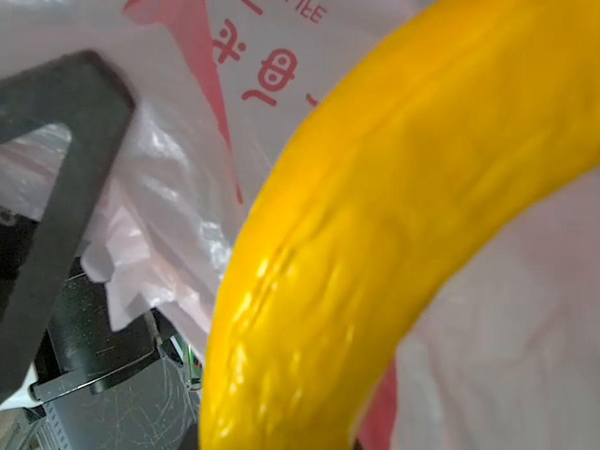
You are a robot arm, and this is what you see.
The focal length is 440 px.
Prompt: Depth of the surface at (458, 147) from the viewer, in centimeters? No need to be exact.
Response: Estimated at 5cm.

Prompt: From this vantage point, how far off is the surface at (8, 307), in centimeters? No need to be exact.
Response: I'd say 10cm.

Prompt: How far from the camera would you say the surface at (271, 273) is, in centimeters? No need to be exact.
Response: I'd say 6cm.

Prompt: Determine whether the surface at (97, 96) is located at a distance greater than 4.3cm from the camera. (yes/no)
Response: Yes.

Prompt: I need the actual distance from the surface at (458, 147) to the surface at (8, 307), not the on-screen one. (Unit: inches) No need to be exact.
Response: Straight line: 4in.

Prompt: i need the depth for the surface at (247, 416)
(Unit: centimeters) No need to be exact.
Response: Approximately 7cm.

